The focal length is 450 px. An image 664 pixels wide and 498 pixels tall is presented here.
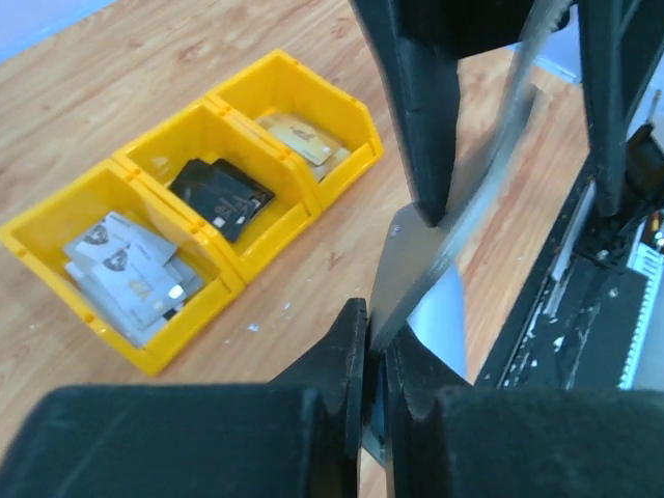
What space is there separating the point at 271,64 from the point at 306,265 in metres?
0.25

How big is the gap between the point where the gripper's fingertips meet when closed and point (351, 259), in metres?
0.37

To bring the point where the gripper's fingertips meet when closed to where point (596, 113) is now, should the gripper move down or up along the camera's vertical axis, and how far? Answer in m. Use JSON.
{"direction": "up", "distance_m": 0.050}

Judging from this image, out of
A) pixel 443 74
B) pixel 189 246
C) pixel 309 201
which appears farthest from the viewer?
pixel 309 201

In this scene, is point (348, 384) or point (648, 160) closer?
point (348, 384)

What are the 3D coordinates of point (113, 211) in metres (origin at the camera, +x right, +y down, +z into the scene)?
(-0.230, -0.040, 0.500)

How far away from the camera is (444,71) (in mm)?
137

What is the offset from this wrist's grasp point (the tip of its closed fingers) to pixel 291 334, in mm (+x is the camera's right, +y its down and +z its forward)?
(-57, 69, 325)

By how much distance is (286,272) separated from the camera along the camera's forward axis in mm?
506

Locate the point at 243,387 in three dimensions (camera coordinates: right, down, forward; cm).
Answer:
(-0.7, 1.1, 3.6)

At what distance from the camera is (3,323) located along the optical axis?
45.9 centimetres

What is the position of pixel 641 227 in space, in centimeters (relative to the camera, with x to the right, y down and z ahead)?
(42.6, -3.0, 57.2)

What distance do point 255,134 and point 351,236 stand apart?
0.15m

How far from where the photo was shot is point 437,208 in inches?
4.71

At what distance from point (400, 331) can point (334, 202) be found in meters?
0.45

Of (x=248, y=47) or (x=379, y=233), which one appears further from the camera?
(x=248, y=47)

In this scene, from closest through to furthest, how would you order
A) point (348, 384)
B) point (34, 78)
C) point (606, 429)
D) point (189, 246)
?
1. point (606, 429)
2. point (348, 384)
3. point (189, 246)
4. point (34, 78)

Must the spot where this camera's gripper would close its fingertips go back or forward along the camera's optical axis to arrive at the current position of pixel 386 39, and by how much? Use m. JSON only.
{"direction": "back", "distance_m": 0.034}

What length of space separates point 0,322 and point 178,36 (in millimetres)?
441

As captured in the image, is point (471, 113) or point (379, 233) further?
point (471, 113)

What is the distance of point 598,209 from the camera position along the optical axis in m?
0.57

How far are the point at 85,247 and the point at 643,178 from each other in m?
0.62

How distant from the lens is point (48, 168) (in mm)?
546

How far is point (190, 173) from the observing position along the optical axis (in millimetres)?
536

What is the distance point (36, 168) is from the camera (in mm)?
545

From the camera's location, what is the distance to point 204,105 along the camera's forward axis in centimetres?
50.8

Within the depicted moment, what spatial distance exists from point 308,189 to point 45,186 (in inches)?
11.73
